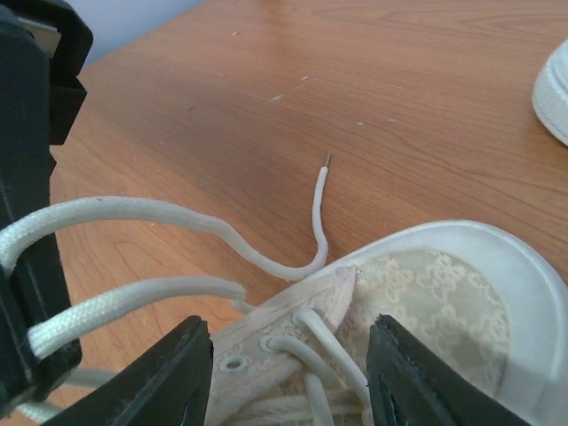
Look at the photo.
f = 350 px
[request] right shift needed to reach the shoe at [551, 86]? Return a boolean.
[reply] True
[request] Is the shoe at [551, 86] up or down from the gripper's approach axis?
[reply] Up.
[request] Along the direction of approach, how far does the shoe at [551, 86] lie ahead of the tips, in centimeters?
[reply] Roughly 14.3 centimeters.
